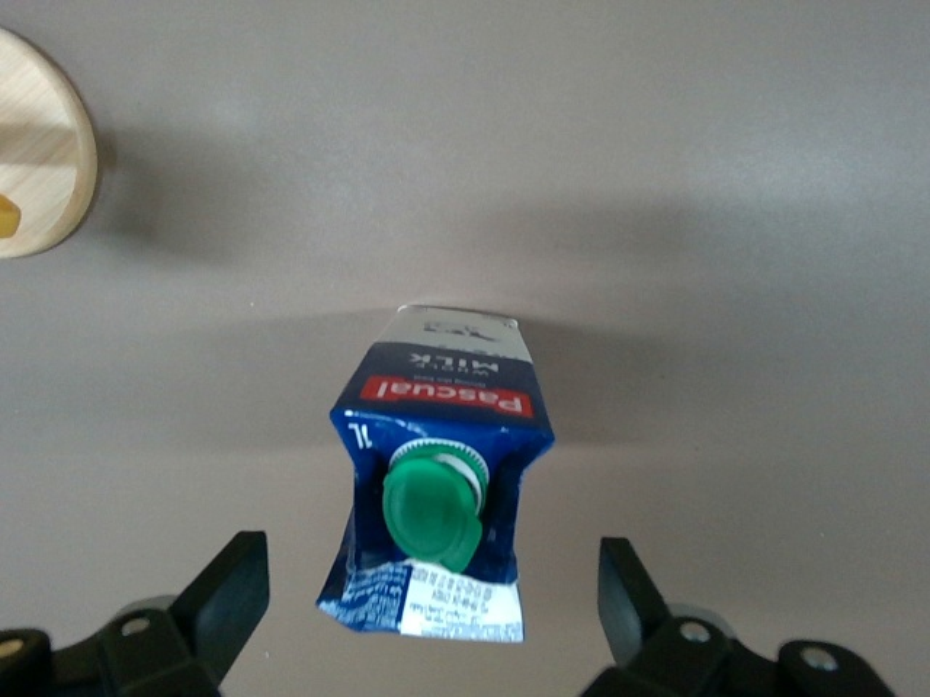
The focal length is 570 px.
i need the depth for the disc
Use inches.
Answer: Close to 12.5 inches.
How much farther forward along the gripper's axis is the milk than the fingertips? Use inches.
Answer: Close to 0.5 inches.
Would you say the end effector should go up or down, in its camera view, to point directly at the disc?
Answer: Up, in the camera frame.
